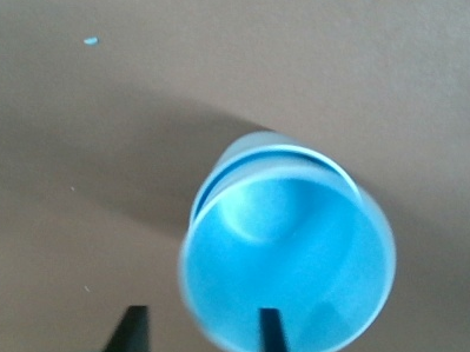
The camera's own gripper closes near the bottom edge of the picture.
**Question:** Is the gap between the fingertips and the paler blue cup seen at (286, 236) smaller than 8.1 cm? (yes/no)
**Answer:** no

